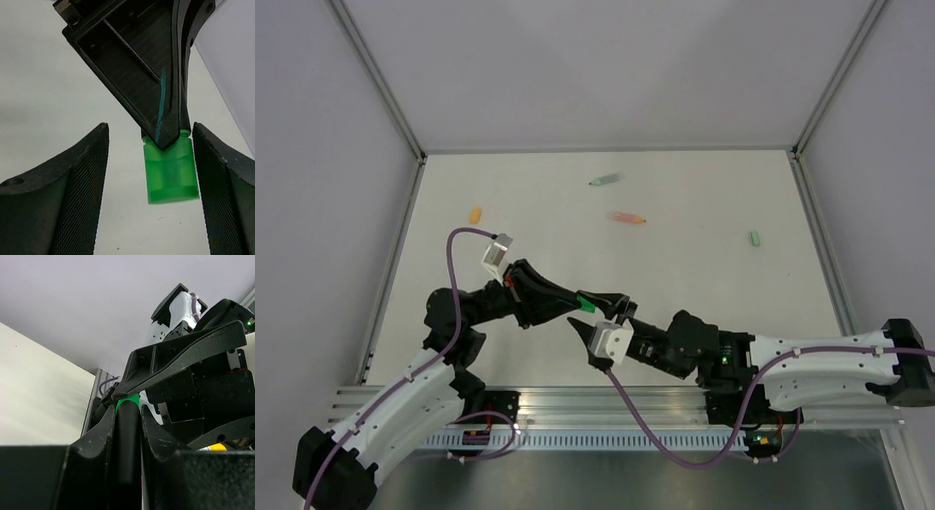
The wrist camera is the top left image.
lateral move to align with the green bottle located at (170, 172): right by 10 millimetres
